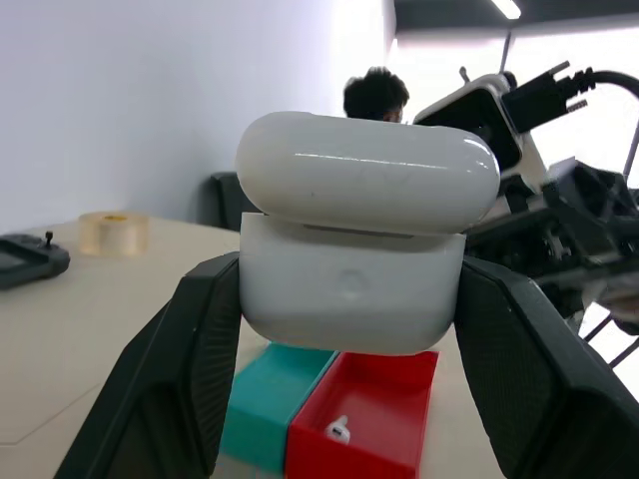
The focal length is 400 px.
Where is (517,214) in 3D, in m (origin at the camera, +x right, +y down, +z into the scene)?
(0.082, -0.011, 0.161)

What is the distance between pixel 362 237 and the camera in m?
0.087

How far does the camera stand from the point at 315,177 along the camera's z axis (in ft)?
0.254

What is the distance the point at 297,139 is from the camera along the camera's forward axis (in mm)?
77

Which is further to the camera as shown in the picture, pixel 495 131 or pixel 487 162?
pixel 495 131

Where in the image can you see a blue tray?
(273, 398)

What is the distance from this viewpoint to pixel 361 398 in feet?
1.140

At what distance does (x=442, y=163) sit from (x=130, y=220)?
704 mm

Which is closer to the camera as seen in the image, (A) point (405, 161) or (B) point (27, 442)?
(A) point (405, 161)

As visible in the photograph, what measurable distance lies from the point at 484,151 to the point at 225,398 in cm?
7.3

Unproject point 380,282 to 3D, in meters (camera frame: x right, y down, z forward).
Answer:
(0.014, 0.009, 0.087)

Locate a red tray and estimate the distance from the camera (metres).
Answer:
(363, 419), 0.322 metres

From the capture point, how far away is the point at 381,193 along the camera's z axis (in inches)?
3.04

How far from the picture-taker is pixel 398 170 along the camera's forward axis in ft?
0.249

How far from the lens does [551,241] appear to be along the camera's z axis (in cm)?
16.0

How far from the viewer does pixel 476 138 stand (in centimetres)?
8.4

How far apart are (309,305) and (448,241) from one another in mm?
34
